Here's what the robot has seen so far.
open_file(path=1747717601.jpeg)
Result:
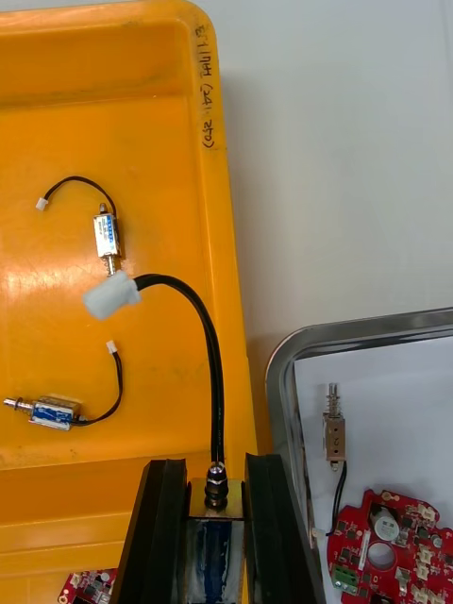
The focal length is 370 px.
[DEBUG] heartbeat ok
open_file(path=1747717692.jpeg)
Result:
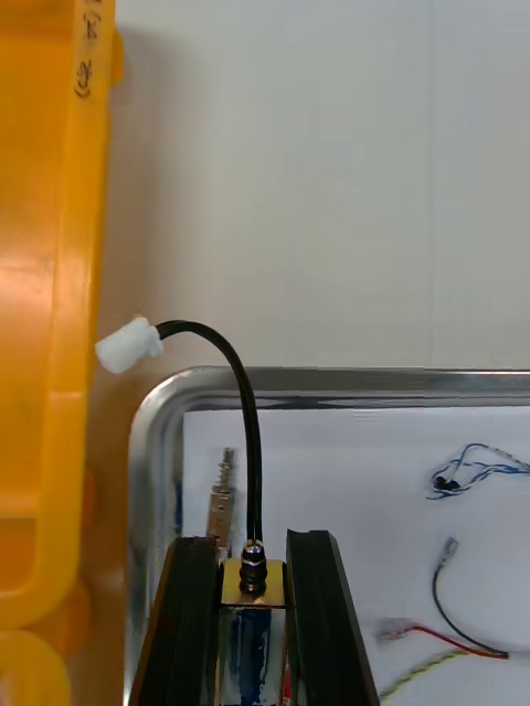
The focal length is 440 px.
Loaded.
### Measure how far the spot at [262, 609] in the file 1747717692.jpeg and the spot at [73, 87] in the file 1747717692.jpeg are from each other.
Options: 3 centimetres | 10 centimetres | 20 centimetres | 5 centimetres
20 centimetres

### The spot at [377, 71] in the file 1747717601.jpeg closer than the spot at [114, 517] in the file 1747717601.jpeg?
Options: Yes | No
No

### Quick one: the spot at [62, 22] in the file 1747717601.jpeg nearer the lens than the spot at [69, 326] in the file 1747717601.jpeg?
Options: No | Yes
Yes

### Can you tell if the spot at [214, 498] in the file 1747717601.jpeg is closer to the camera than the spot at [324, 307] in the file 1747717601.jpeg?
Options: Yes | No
Yes

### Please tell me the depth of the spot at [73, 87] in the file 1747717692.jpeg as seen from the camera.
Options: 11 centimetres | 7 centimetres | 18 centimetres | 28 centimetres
18 centimetres

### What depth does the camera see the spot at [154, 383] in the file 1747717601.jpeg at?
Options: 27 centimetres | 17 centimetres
27 centimetres

